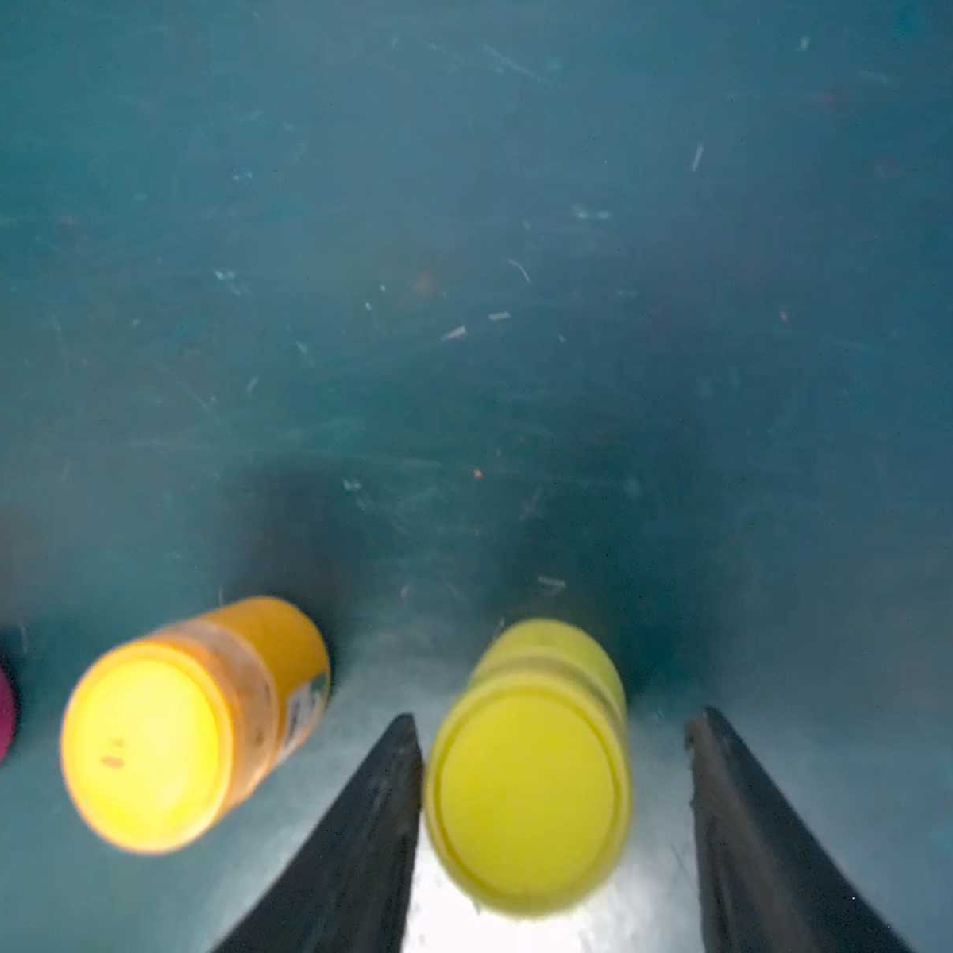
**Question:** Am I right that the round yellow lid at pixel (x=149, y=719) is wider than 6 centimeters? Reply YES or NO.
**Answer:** NO

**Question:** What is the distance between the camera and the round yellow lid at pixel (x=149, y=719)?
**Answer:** 3.6 inches

